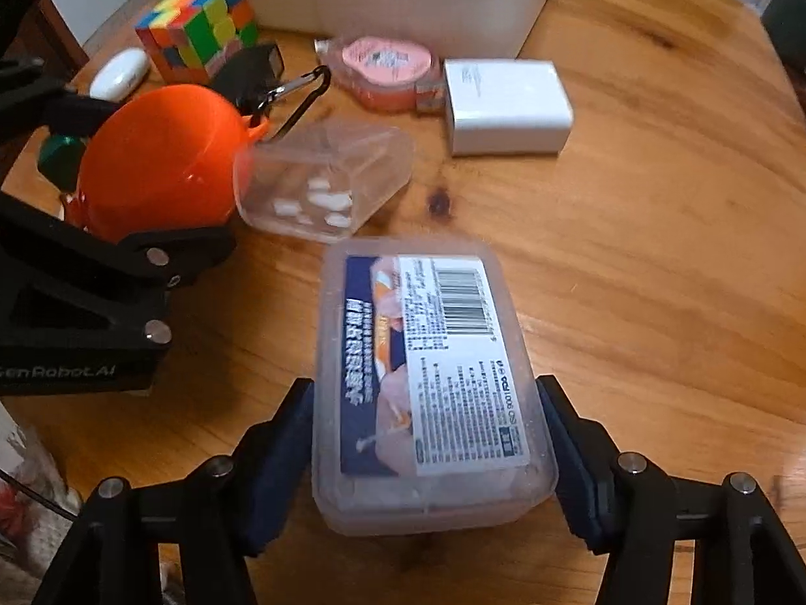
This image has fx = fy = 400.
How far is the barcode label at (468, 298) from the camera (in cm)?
11.9
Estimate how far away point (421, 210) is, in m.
0.174
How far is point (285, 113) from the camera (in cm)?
19.5
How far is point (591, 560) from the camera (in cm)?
12.1
